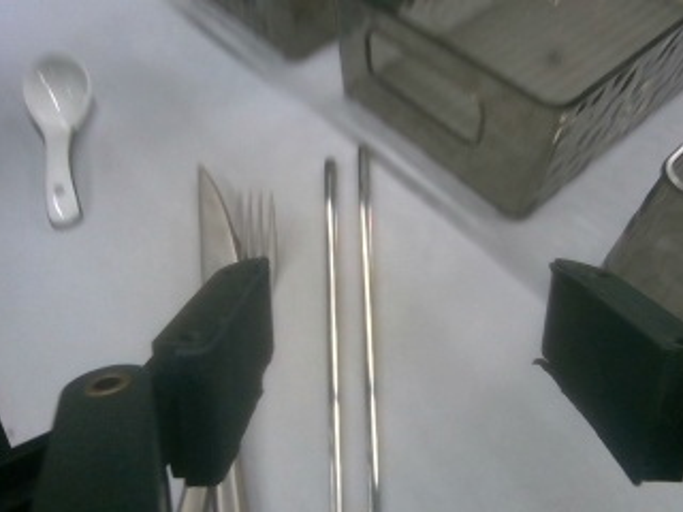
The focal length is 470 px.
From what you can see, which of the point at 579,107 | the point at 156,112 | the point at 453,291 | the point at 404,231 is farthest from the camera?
the point at 156,112

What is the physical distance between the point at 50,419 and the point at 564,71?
1.148ft

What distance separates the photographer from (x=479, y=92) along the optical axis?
20.3cm

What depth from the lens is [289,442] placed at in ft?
0.631

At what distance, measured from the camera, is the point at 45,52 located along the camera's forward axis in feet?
1.183

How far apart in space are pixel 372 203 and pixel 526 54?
166mm

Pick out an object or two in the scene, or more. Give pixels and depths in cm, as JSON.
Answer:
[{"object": "chopsticks", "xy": [334, 321], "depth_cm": 22.0}, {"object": "knife", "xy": [214, 225], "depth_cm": 23.7}, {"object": "spoon", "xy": [58, 118], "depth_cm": 31.2}]

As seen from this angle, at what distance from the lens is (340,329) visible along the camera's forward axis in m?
0.218

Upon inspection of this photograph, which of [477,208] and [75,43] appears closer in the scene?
[477,208]

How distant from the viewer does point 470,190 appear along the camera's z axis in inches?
10.06

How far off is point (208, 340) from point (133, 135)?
10.79 inches

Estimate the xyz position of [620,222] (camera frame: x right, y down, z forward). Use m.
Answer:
(0.147, -0.017, 0.236)

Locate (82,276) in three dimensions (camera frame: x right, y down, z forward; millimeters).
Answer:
(-134, 11, 247)

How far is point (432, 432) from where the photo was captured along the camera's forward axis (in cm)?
18.9

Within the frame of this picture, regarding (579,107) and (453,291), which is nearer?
(579,107)

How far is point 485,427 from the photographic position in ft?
0.616

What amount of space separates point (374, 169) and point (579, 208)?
0.115 metres

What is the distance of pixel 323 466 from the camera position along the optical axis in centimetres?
18.6
